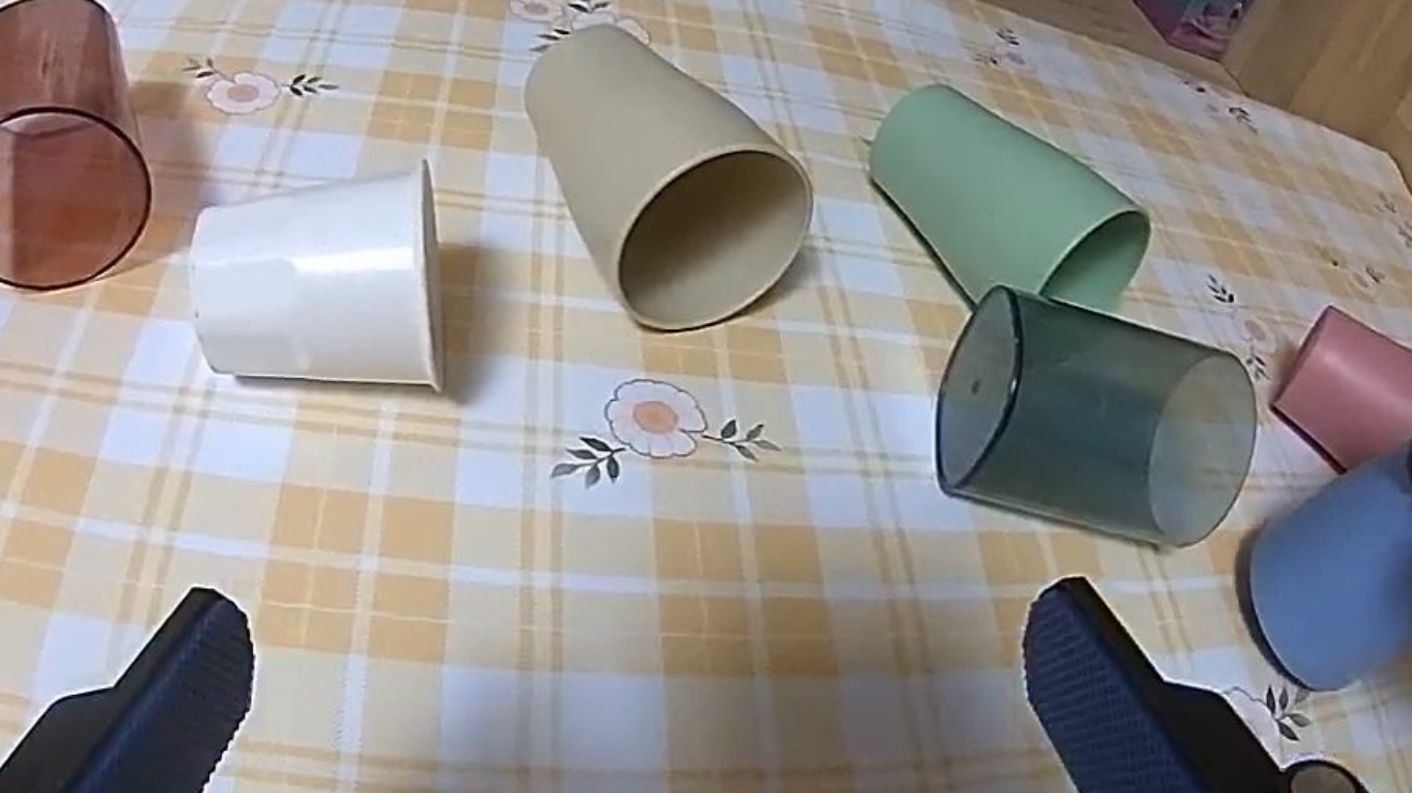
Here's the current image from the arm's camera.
How wide does the hand have to open to take the tan cup at pixel [678, 225]? 63 mm
Distance from the green cup at pixel [998, 203] to the pink cup at pixel [1362, 394]? 189 mm
longest dimension the tan cup at pixel [678, 225] 115 mm
